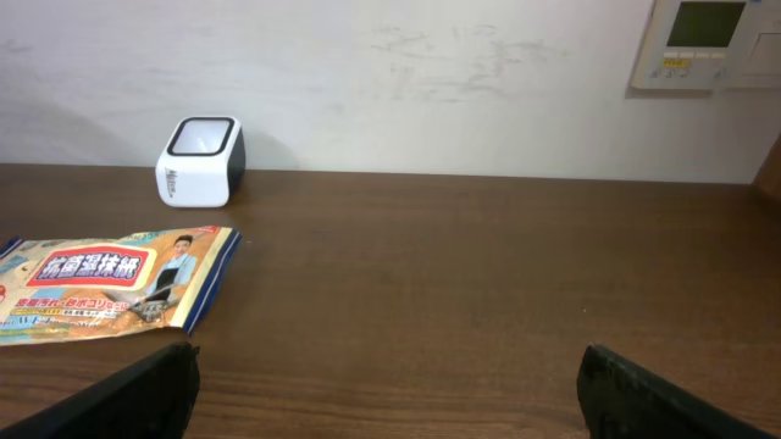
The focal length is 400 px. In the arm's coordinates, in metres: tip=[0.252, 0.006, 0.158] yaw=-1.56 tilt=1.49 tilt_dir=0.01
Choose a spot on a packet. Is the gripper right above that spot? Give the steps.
Packet: pixel (88, 288)
Where the gripper would land: below the picture
Gap right in the picture ≈ -0.248 m
Gap up in the picture ≈ 0.190 m
Picture right, in the arm's axes = (cos(yaw), sin(yaw)) = (cos(-1.56), sin(-1.56)) = (0.011, -1.000)
Picture up, in the arm's axes = (-sin(yaw), cos(yaw)) = (1.000, 0.011)
Move = gap right × picture right + gap up × picture up = -0.248 × (0.011, -1.000) + 0.190 × (1.000, 0.011) = (0.187, 0.250) m
Goal = tip + move = (0.252, 0.006) + (0.187, 0.250) = (0.439, 0.256) m
Distance to move = √(0.187² + 0.250²) = 0.312 m
Lined up (within 0.02 m)? 0.312 ≥ 0.02, so no
